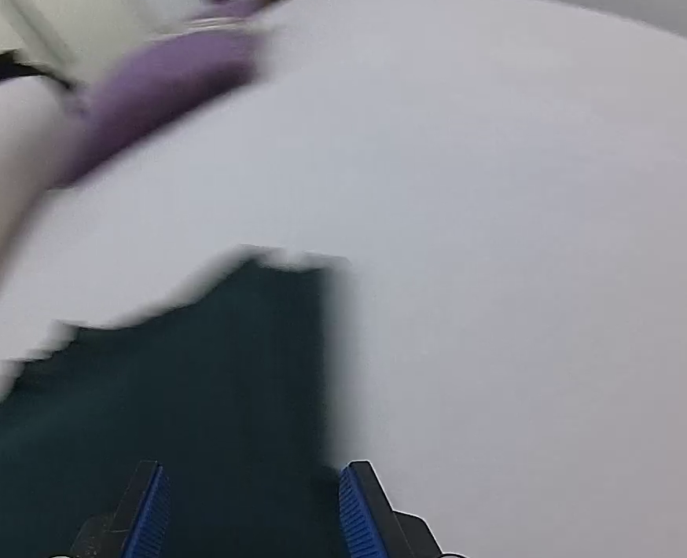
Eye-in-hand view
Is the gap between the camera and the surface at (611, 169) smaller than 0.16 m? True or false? False.
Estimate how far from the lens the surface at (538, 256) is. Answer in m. 0.25
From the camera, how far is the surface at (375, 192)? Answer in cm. 36
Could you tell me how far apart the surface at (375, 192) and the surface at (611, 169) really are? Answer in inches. 7
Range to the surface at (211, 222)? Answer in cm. 44
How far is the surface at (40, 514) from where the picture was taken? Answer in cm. 25
